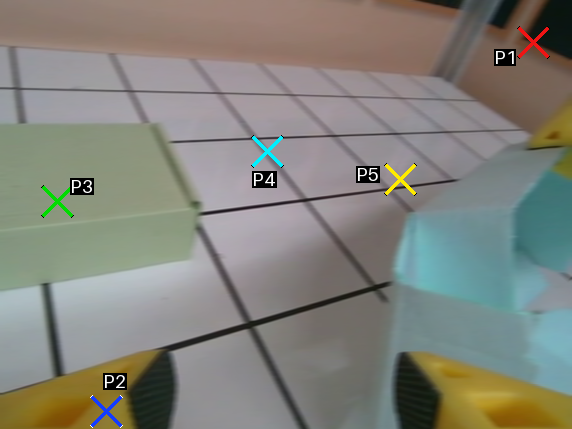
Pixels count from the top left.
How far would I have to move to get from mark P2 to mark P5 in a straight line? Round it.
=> ~39 cm
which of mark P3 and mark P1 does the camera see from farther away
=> mark P1
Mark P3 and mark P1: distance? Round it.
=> ~78 cm
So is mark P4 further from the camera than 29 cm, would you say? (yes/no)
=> yes
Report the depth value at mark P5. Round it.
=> ~42 cm
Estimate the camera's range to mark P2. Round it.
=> ~6 cm
